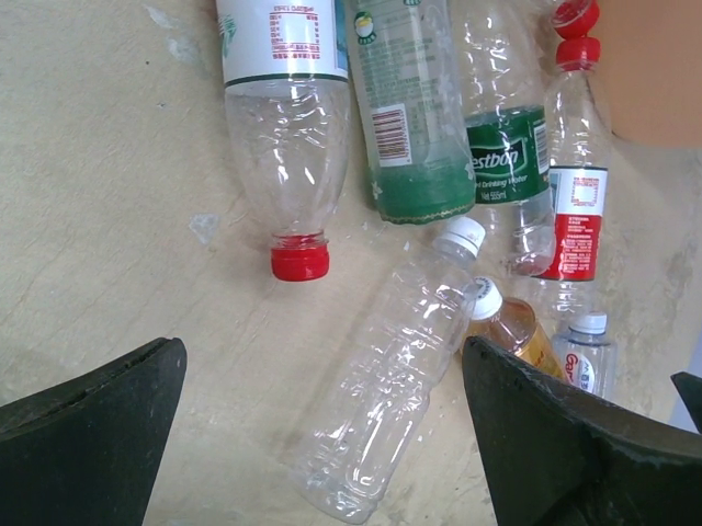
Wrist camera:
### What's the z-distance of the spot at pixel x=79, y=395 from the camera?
Close to 9.2 cm.

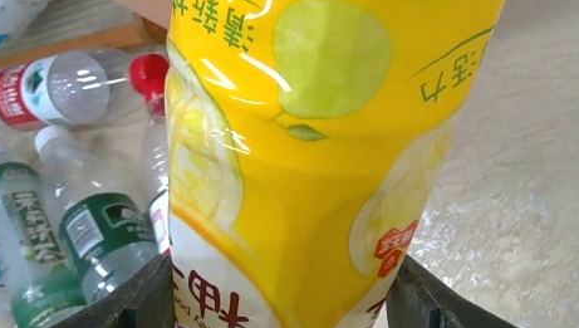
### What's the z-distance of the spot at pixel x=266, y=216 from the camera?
Close to 10.2 cm.

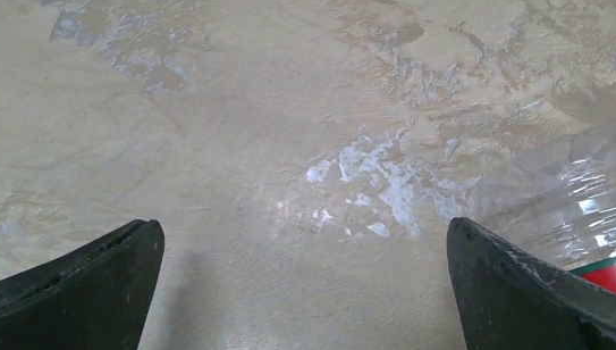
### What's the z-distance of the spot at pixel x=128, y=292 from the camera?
Close to 12.6 cm.

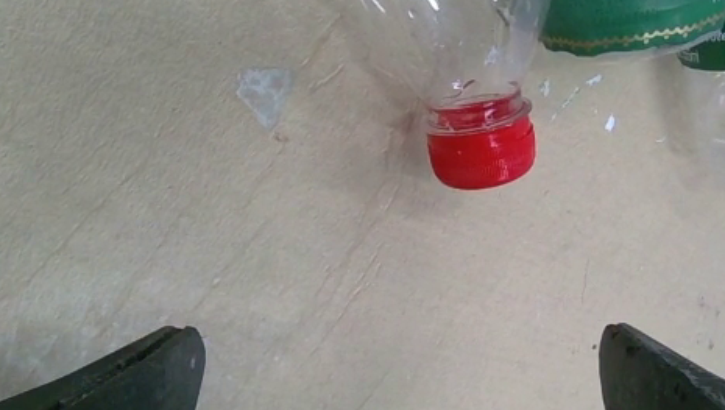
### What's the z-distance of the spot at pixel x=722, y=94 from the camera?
Close to 26.1 cm.

